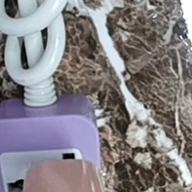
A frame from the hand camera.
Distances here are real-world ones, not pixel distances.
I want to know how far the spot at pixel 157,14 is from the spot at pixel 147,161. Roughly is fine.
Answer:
~3 inches.
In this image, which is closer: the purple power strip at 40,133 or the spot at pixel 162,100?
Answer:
The purple power strip at 40,133.
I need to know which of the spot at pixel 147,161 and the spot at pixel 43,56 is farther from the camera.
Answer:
The spot at pixel 147,161.
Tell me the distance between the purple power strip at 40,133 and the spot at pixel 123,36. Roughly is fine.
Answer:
~2 inches.
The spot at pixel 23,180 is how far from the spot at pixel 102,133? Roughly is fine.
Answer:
~2 inches.
